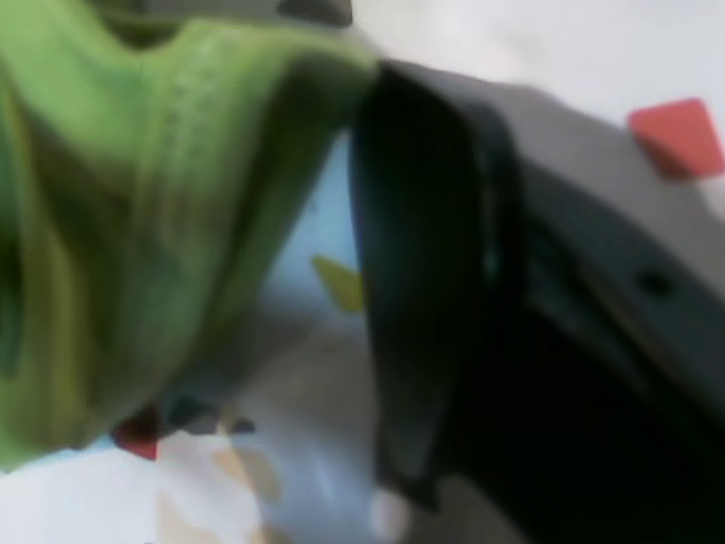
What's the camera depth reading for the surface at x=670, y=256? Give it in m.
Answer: about 0.083m
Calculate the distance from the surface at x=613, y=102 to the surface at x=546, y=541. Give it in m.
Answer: about 0.038m
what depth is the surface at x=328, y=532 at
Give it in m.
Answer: about 0.118m
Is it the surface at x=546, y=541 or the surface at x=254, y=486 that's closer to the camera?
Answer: the surface at x=546, y=541
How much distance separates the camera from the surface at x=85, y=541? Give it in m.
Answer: about 0.141m
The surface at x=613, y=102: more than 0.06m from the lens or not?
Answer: yes
